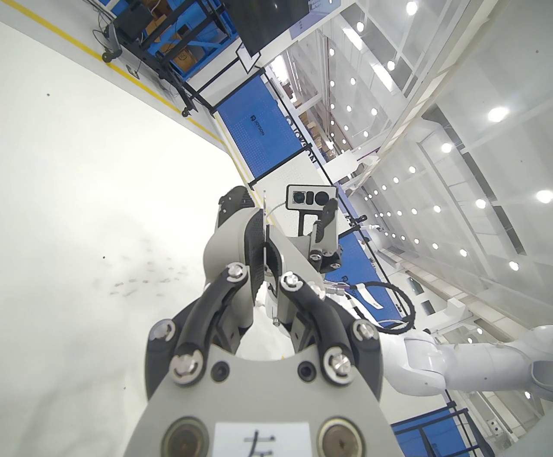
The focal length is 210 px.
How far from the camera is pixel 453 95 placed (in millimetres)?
3193

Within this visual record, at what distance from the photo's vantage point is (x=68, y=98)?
0.237 metres

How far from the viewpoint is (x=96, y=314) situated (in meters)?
0.170

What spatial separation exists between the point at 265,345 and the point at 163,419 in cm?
38.1

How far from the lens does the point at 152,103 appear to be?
1.966 meters

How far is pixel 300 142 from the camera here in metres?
3.232

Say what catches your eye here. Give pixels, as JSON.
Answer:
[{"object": "key", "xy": [263, 213]}]

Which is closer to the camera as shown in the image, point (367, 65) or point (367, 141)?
point (367, 65)

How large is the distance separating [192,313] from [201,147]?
561 mm

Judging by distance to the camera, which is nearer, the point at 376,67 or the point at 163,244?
the point at 163,244

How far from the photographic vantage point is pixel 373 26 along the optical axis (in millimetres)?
3508

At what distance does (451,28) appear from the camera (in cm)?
247.3

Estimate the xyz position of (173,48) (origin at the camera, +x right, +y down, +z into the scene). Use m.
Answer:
(-1.044, -1.965, 2.125)

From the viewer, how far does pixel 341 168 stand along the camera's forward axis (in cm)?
515.6

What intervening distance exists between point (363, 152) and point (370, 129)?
0.645 metres

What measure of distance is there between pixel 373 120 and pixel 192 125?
432.2 centimetres

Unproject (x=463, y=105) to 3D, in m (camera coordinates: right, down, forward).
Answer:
(3.207, -2.028, 3.119)

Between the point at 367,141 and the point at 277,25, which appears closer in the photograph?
the point at 277,25
